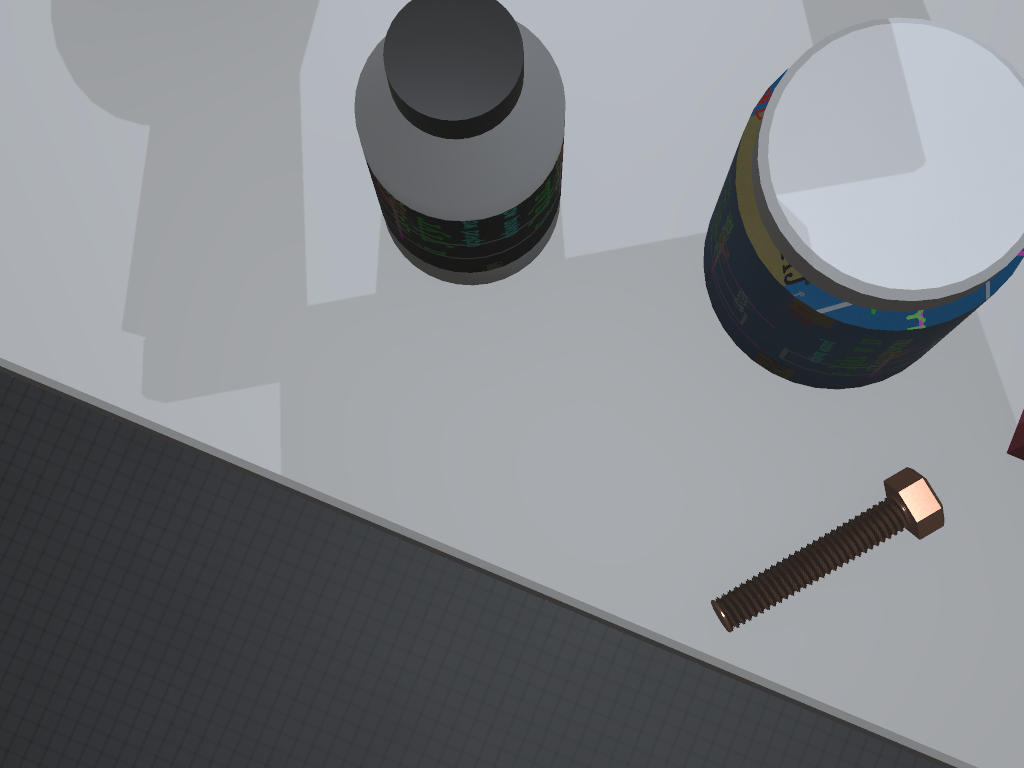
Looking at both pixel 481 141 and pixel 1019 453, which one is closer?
pixel 481 141

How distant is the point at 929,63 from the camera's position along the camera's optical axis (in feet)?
1.276

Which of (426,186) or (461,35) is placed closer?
(461,35)

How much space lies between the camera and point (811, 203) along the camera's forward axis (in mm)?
384

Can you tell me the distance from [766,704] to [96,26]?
775 mm

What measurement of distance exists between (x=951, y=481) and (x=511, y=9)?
0.583ft

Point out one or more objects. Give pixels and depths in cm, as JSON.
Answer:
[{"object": "bottle", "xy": [463, 138], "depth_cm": 39.1}, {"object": "bolt", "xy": [837, 547], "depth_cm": 46.2}]

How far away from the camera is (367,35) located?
500mm

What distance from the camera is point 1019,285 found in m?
0.486

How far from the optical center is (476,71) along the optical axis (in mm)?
380

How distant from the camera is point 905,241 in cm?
38.2

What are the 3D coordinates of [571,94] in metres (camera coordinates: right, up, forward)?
(0.017, 0.081, 0.497)

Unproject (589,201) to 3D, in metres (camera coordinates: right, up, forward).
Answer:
(0.021, 0.050, 0.492)

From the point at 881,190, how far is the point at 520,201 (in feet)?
0.282

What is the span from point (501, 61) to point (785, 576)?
0.162 metres

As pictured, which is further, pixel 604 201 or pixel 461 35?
pixel 604 201

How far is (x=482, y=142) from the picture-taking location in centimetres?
39.5

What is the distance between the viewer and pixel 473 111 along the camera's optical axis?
378mm
